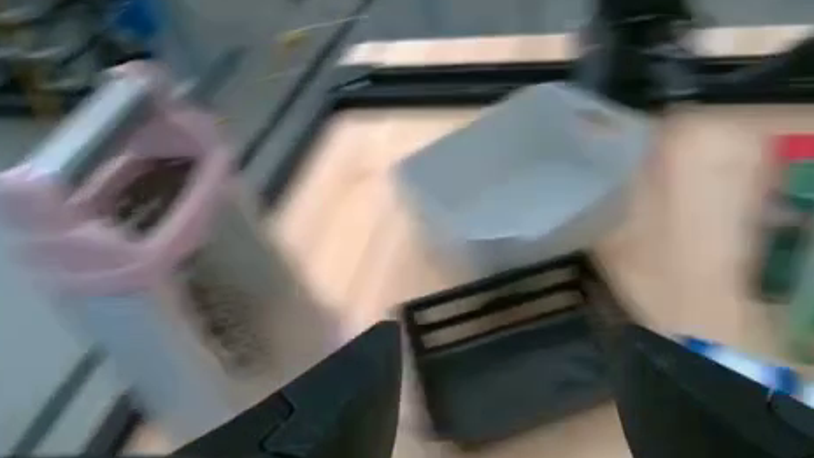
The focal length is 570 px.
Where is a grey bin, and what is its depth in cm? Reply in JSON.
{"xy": [513, 186], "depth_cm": 56.9}
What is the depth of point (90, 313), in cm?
30.3
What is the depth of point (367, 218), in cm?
57.1
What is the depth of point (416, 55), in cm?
78.6
